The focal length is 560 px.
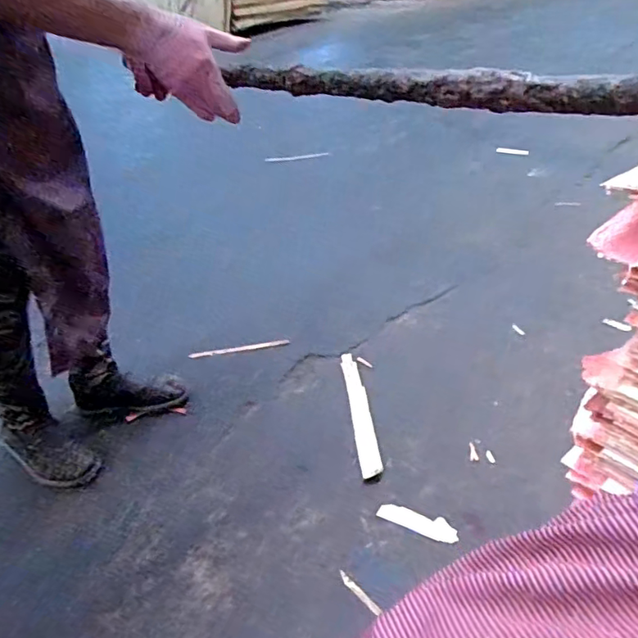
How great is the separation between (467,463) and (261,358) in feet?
2.146

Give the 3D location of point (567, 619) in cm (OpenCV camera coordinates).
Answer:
(8.7, 10.5, 19.7)

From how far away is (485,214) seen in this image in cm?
215.3

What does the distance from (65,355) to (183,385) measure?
1.133 feet

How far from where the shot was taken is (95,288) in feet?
3.941

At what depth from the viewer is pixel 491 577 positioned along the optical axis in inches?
8.65

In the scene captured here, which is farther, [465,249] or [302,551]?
[465,249]

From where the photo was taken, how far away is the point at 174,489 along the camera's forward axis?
3.824 feet

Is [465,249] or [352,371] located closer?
[352,371]

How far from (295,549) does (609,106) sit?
844 mm

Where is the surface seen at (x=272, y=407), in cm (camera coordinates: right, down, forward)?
(-11.5, 21.8, 138.3)

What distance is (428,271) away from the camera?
1.971 meters

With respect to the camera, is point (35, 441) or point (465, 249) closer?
point (35, 441)

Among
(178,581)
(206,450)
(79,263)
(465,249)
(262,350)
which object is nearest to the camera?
(178,581)

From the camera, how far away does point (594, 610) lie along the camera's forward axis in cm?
19.6

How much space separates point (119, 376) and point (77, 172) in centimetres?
54.1

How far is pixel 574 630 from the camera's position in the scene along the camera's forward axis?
0.195m

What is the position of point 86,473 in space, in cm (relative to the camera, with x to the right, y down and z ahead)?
(-48.4, 32.2, 117.1)

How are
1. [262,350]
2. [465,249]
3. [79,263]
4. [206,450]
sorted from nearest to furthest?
[79,263]
[206,450]
[262,350]
[465,249]

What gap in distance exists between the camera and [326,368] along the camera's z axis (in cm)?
141.9

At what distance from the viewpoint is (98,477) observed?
1.173 m

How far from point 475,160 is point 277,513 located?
166.1 centimetres

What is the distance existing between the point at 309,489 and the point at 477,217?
1.422 meters
